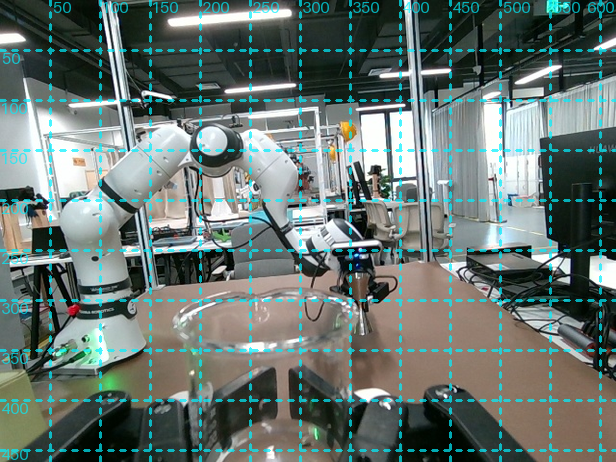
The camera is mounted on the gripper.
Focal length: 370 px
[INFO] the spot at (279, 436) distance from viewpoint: 9.3 centimeters
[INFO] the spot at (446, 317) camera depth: 98.1 centimeters
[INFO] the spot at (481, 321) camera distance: 93.2 centimeters
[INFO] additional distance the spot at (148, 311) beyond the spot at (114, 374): 42.6 centimeters
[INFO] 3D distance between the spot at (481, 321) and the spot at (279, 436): 96.2 centimeters
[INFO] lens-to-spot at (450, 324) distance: 93.0 centimeters
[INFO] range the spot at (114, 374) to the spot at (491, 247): 135.7 centimeters
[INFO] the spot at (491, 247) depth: 148.0 centimeters
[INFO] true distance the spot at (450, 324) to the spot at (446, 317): 5.2 centimeters
